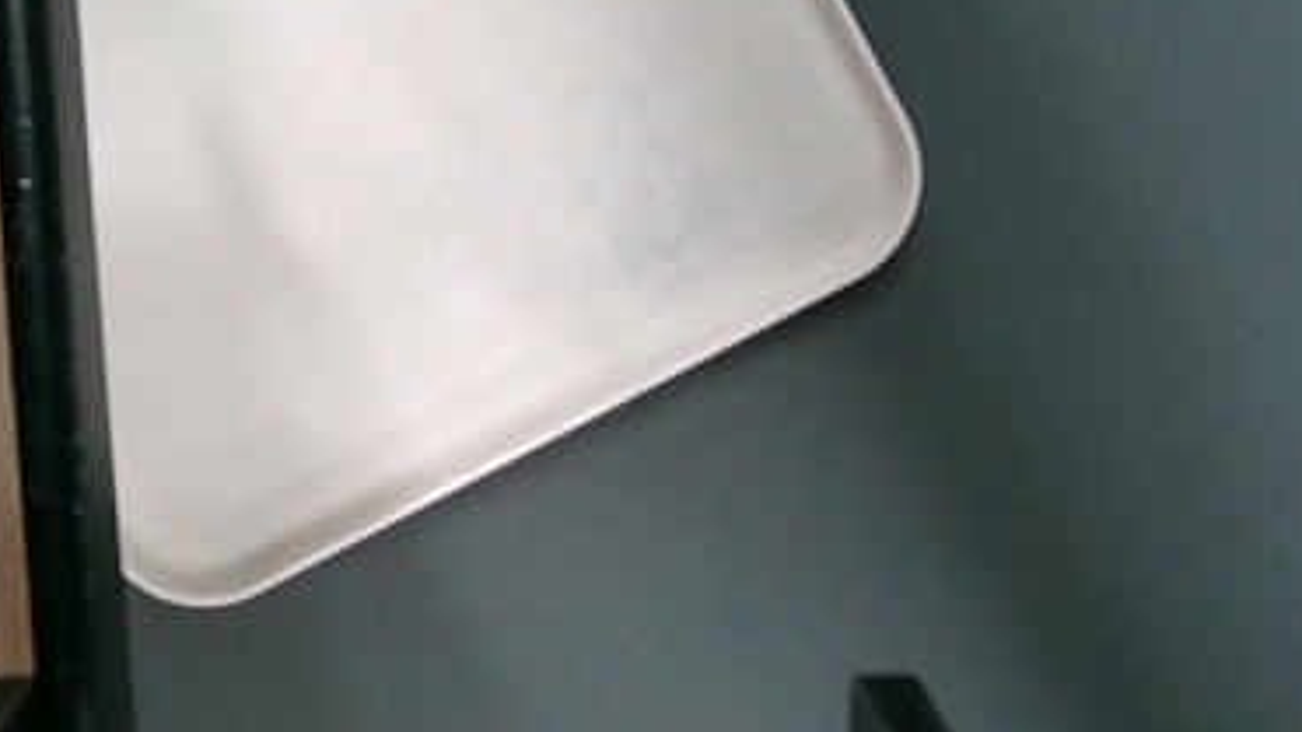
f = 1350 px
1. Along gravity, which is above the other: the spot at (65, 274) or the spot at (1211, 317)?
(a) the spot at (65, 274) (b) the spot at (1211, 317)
(a)
